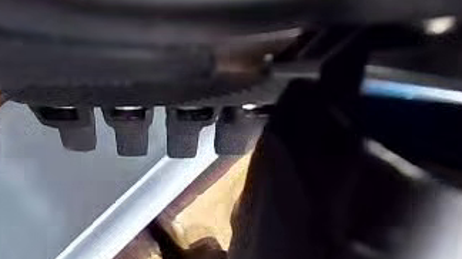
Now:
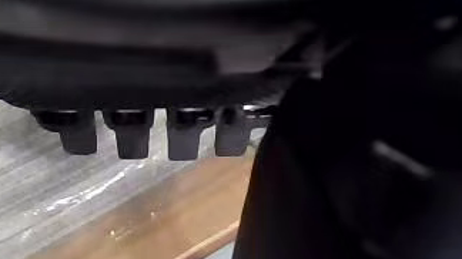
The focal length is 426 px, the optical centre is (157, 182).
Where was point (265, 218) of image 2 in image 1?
on the gripper
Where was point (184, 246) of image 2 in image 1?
hidden
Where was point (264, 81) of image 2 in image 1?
on the gripper
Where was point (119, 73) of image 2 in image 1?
on the gripper
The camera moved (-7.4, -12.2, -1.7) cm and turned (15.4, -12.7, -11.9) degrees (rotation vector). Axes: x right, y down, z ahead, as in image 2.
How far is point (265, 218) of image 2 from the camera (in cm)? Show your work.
Match in image 1: it moves with the camera, so can't triangulate
Depth ≈ 5.1 cm
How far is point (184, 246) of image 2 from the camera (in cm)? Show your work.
Match in image 1: hidden, so can't triangulate
Depth ≈ 61.8 cm
